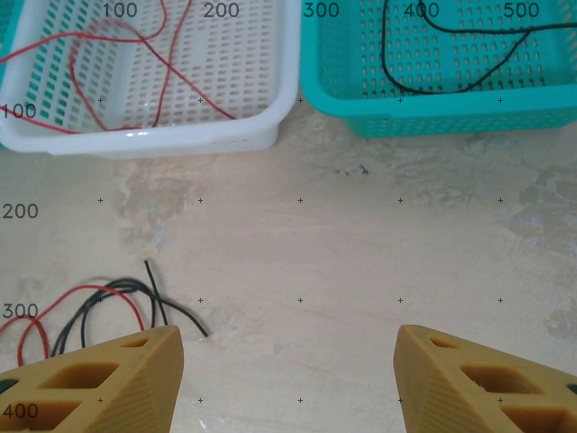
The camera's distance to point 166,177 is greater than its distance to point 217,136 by 12.0 cm.
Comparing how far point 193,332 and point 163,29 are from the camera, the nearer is point 193,332.
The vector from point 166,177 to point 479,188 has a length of 30.8 cm.
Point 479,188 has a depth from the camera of 31.7 cm.
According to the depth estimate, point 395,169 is 33.6 cm from the camera.
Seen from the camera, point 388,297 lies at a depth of 30.5 cm.
